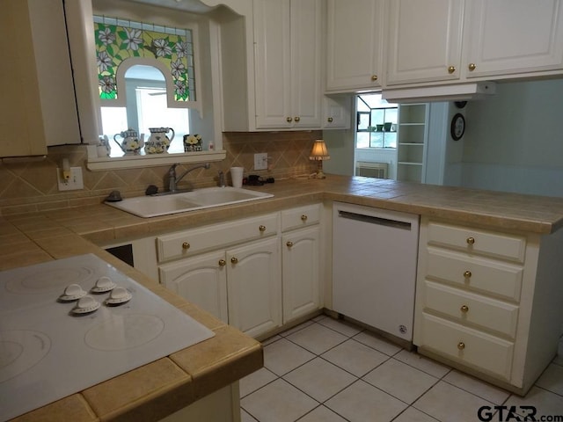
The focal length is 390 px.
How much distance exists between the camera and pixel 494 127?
4605mm

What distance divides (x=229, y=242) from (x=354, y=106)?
1692 mm

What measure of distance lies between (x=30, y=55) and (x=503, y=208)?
6.31ft

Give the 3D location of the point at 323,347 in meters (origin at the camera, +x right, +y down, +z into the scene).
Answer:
(0.25, 0.81, 2.33)

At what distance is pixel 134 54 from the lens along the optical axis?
2.25 metres

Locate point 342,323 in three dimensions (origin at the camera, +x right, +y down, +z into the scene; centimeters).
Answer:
(41, 75, 260)

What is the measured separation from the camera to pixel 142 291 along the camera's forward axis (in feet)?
3.03

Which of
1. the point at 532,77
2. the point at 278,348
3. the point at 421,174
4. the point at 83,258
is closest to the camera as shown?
the point at 83,258

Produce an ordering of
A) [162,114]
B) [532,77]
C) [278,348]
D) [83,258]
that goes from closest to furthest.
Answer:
[83,258], [532,77], [278,348], [162,114]

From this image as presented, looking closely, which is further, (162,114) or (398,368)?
(162,114)

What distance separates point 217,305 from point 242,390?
43 centimetres

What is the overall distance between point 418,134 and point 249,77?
358cm

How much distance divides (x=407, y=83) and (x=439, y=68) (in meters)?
0.21

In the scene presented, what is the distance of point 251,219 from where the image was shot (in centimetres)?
212

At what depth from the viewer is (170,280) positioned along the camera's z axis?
6.06 feet

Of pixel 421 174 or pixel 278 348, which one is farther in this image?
pixel 421 174

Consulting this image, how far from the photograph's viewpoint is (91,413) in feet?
1.82

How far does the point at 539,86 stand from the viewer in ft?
13.8

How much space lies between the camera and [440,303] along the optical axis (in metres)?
2.05

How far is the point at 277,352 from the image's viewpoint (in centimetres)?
229

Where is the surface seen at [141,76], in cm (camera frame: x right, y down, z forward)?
(-94, -90, 262)

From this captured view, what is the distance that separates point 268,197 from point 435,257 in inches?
37.4
